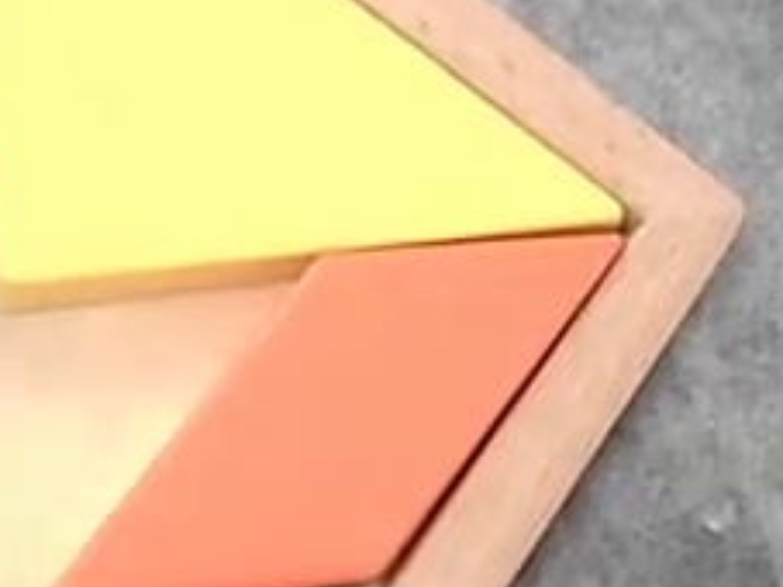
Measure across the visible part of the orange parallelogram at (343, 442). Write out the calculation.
True span ≈ 2.5 cm
Edges: (239, 360), (431, 512)
Span in pixels = sqrt((431 - 239)^2 + (512 - 360)^2) = 245 px
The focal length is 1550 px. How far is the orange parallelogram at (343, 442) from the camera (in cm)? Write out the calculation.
Depth = focal length * true span / span in pixels = 1550 * 2.5 / 245 = 15.8 cm
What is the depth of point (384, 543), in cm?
16.0
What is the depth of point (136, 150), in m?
0.161
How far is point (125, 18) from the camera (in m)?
0.163
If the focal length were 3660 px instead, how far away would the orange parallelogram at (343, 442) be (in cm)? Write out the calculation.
Depth = focal length * true span / span in pixels = 3660 * 2.5 / 245 = 37.3 cm
